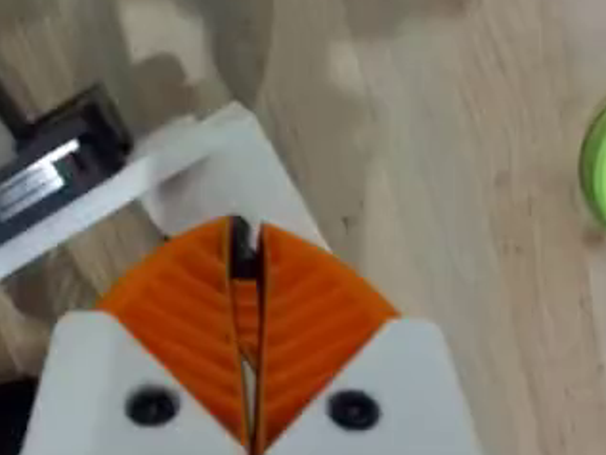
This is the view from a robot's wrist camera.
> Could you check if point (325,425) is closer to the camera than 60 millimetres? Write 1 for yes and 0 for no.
0
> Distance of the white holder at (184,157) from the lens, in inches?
approximately 7.3 inches
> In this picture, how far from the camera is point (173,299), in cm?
approximately 16.8 centimetres
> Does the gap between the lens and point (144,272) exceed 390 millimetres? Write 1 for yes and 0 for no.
0
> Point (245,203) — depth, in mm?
approximately 203 millimetres
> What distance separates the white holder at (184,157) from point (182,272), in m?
approximately 0.033 metres
